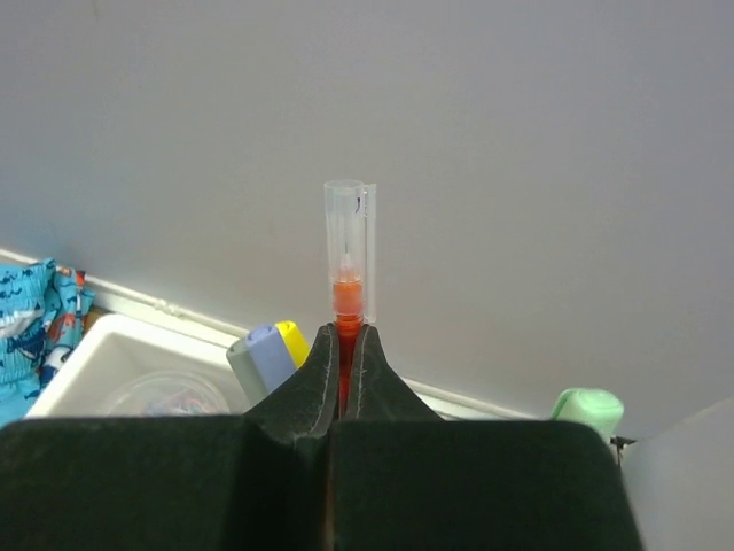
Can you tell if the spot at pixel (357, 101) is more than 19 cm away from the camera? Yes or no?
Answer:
yes
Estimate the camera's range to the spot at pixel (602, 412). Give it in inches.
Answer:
approximately 6.5 in
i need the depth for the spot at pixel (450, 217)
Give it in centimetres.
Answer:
approximately 31.8 cm
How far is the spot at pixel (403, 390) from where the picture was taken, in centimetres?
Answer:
approximately 9.2 cm
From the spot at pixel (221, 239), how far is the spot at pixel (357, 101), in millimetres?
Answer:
approximately 197 mm
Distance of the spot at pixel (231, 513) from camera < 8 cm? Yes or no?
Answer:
yes
